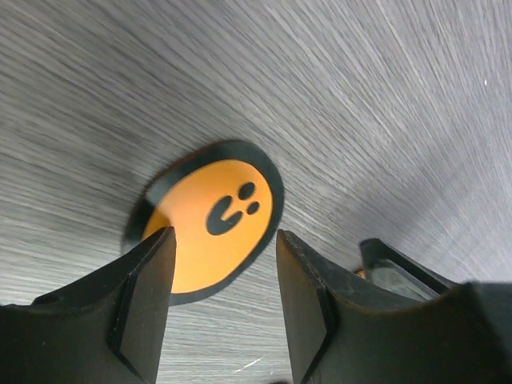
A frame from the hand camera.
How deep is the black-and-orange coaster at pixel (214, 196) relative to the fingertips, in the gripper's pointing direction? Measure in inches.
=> about 0.6 inches
